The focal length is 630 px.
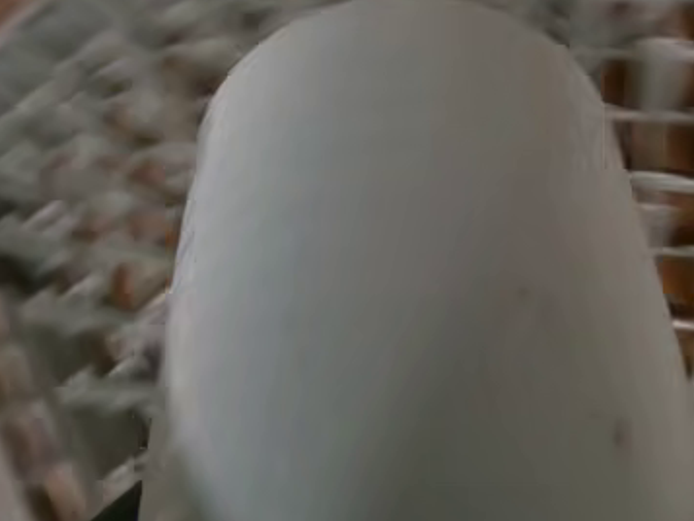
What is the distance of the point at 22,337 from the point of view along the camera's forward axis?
40.6cm

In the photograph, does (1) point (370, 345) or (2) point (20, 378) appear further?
(2) point (20, 378)

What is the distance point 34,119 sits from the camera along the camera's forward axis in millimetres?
492

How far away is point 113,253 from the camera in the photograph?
0.447 meters

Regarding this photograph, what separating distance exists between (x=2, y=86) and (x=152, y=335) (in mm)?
219

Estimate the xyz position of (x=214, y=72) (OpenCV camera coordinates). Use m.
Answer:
(-0.088, -0.128, 0.448)

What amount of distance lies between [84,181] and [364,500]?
45.3cm

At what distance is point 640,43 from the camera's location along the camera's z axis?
330mm

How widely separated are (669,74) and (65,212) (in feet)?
1.315

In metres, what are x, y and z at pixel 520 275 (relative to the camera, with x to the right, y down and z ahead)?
(0.019, 0.002, 0.068)

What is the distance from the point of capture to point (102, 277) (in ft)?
1.466

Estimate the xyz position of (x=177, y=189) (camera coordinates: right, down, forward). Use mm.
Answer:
(-110, -47, 440)

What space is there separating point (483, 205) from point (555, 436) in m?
0.027

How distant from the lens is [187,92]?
44.8cm

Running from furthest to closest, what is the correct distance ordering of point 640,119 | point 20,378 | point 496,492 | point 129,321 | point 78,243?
point 78,243, point 129,321, point 20,378, point 640,119, point 496,492

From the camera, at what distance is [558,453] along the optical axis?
0.059 m

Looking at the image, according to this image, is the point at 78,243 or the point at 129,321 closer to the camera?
the point at 129,321

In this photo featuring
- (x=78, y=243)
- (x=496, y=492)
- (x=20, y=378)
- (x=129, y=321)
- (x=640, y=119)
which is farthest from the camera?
(x=78, y=243)

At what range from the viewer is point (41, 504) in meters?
0.335

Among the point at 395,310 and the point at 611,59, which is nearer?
the point at 395,310

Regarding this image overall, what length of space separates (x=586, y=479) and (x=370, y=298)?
0.028 m

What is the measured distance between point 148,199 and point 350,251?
1.306 feet

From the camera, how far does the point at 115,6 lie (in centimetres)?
47.1
